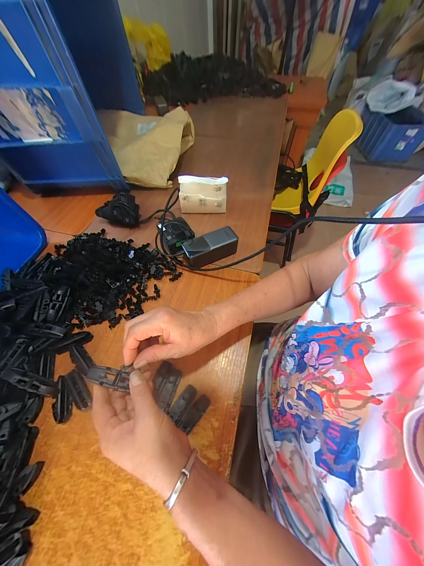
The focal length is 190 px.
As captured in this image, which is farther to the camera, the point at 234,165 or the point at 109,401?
the point at 234,165

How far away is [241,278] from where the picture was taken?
442 mm

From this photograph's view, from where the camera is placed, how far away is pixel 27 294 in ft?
1.291

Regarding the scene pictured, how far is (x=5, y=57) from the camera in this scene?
0.389 meters

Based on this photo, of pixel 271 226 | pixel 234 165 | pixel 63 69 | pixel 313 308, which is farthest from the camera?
pixel 271 226

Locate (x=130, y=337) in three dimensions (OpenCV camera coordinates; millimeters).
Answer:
(-103, 69, 235)

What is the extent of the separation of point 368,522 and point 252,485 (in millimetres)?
249

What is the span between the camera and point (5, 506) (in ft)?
0.799

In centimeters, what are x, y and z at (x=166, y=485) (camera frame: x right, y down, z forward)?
(-4.5, 20.0, 18.5)

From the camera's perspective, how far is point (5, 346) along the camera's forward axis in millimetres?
333

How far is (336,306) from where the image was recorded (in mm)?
228

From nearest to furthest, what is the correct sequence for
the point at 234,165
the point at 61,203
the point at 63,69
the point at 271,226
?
1. the point at 63,69
2. the point at 61,203
3. the point at 234,165
4. the point at 271,226

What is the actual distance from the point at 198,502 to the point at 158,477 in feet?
0.154

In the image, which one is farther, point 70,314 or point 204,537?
point 70,314

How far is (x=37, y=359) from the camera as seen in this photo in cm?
35.0

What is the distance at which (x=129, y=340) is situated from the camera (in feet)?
0.774

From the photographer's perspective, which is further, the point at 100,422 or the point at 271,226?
the point at 271,226

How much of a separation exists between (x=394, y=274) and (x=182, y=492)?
0.959ft

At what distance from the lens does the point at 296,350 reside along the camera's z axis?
27.3 centimetres

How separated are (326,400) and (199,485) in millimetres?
161

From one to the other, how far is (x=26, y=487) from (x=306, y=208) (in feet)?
3.604

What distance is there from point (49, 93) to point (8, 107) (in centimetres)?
11.4

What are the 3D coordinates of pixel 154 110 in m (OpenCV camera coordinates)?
(-0.323, -0.972, 1.055)
